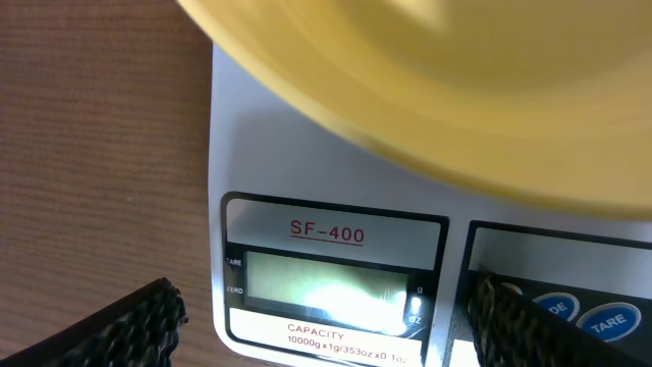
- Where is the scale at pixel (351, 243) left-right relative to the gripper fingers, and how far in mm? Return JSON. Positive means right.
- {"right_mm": 8}
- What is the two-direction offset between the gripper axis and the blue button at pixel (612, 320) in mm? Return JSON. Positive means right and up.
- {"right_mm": 78, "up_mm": 0}
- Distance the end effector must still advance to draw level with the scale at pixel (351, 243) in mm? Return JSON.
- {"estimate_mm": 10}
